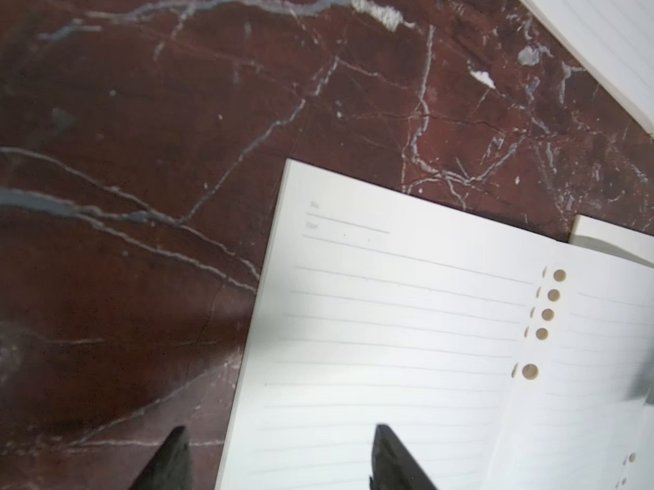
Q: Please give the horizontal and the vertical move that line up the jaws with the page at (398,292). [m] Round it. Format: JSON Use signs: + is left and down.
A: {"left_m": -0.05, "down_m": -0.01}
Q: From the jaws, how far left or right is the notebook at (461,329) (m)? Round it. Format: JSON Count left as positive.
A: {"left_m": -0.08}
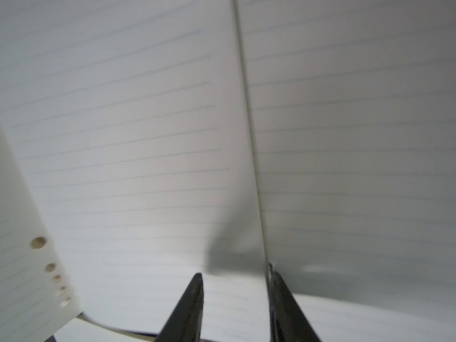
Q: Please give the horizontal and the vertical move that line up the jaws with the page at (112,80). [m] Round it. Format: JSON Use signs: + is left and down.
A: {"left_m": 0.05, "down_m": -0.08}
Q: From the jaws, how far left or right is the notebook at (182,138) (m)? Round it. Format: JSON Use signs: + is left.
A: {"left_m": 0.02}
